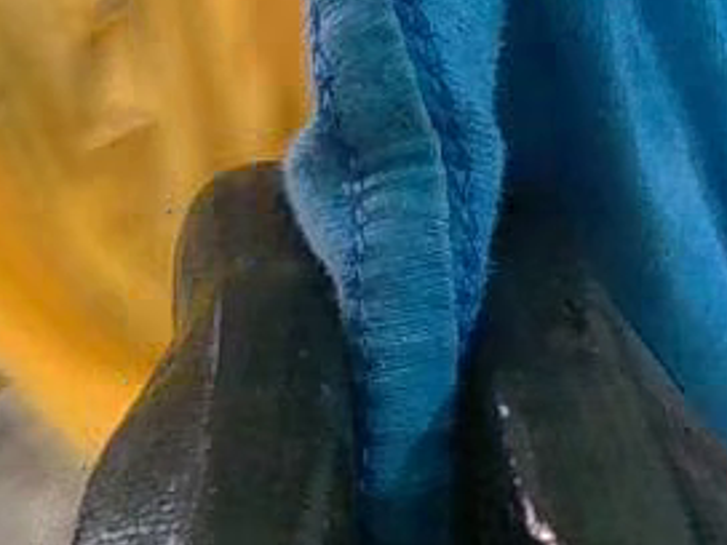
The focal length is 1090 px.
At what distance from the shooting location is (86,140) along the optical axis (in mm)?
636

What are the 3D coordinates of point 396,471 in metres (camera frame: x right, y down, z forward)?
(0.002, 0.012, 0.067)

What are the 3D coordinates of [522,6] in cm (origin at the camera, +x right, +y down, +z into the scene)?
(1.2, -2.0, 7.9)

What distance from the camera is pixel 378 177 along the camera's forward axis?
0.067 m

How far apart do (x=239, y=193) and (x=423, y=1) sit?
0.066 ft

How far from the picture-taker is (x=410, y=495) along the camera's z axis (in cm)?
6.7

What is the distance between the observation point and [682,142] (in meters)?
0.099

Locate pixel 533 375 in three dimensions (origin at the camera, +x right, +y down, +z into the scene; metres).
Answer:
(0.010, 0.006, 0.064)

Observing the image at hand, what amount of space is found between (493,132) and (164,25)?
55.7 centimetres

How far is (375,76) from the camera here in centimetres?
6.7

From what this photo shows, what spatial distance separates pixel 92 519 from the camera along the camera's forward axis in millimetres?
61

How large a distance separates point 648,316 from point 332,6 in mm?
41

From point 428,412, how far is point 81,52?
0.578 metres

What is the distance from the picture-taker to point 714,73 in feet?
0.328

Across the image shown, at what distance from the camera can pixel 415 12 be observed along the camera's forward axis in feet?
0.222

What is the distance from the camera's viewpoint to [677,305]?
9.4cm

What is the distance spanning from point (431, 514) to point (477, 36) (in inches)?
1.21
